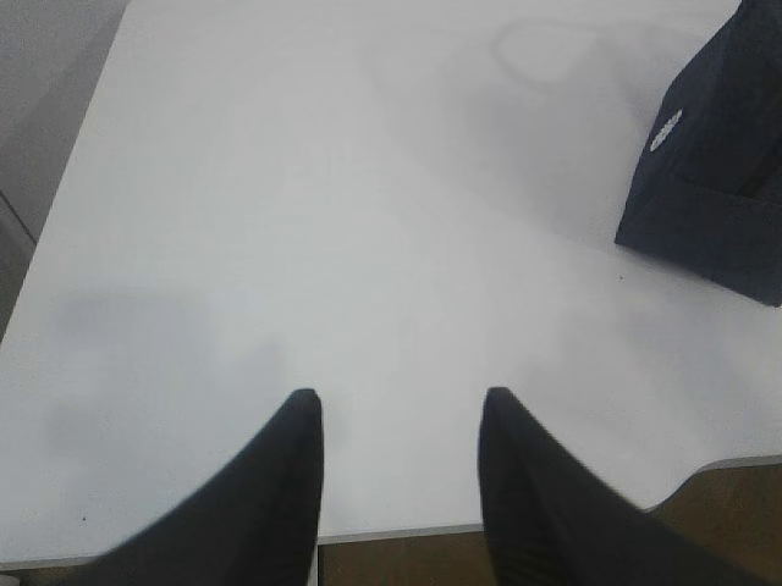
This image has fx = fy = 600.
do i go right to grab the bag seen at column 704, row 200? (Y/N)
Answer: Y
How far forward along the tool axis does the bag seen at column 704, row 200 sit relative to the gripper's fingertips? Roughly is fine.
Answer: approximately 11 inches
